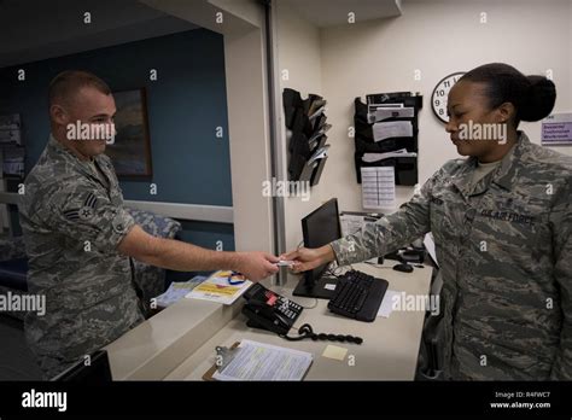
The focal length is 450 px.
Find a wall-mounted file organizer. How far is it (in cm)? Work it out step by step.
Position in the image: (305, 135)
Opposite edges: (298, 92), (310, 185)
Apparent size = sqrt((310 - 298)^2 + (185 - 92)^2) = 94 px
True size: about 38.6 cm
Distance = focal length * true size / apparent size = 450 * 38.6 / 94 = 184.8 cm
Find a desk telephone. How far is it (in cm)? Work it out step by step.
Position in the image: (281, 316)
Opposite edges: (243, 296), (361, 343)
Apparent size = sqrt((361 - 243)^2 + (343 - 296)^2) = 127 px
True size: about 40.5 cm
Distance = focal length * true size / apparent size = 450 * 40.5 / 127 = 143.5 cm
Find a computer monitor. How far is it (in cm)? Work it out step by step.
Position in the image: (317, 238)
Opposite edges: (314, 297), (325, 203)
Apparent size = sqrt((325 - 314)^2 + (297 - 203)^2) = 95 px
True size: about 35.4 cm
Distance = focal length * true size / apparent size = 450 * 35.4 / 95 = 167.7 cm
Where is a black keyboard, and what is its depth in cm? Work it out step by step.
Position in the image: (359, 296)
Opposite edges: (328, 305), (387, 285)
Apparent size = sqrt((387 - 328)^2 + (305 - 285)^2) = 62 px
True size: about 22.1 cm
Distance = focal length * true size / apparent size = 450 * 22.1 / 62 = 160.4 cm
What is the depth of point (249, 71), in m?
1.60
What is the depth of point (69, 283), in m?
1.21
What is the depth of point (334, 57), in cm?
215.3
